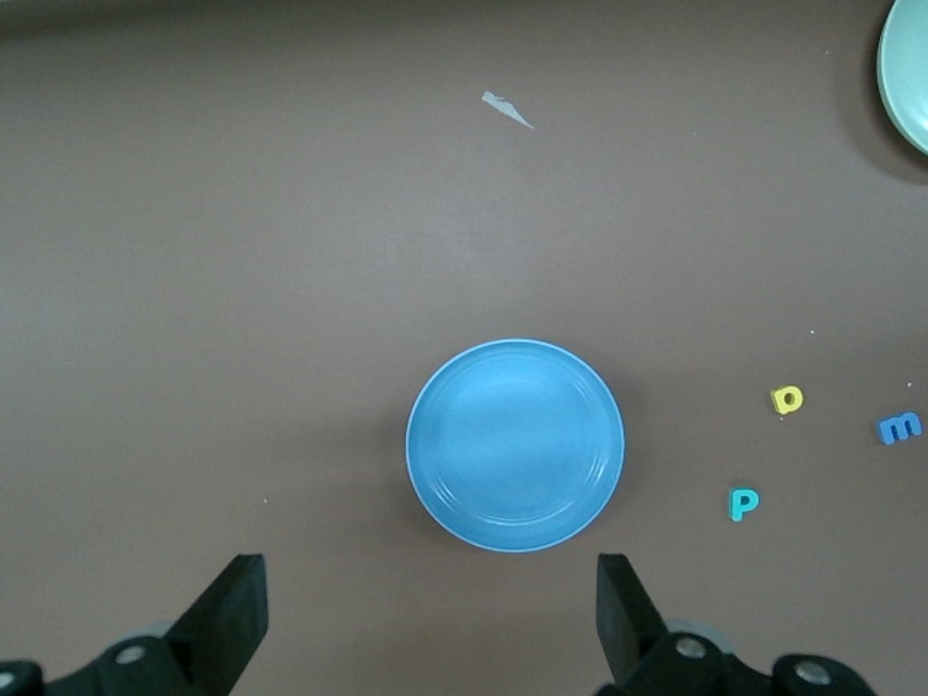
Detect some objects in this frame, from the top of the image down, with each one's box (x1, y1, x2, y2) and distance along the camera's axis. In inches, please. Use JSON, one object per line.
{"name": "blue plate", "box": [406, 339, 625, 552], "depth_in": 20.7}
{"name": "yellow letter", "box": [770, 386, 803, 415], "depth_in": 20.9}
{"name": "blue letter m", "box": [877, 412, 922, 445], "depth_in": 20.8}
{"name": "cyan letter p", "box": [729, 489, 760, 522], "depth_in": 21.1}

